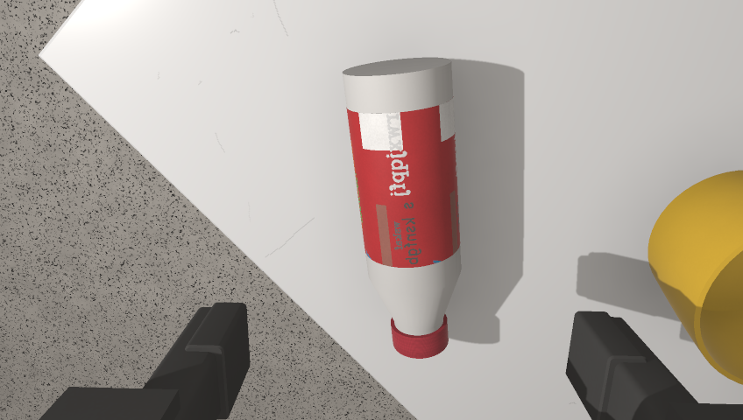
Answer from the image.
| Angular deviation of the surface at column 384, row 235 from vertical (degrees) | 62 degrees |
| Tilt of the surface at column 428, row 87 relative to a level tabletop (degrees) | 34 degrees |
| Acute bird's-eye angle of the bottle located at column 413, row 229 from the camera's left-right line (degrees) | 84 degrees |
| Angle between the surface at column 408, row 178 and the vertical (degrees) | 84 degrees |
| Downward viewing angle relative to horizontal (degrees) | 66 degrees |
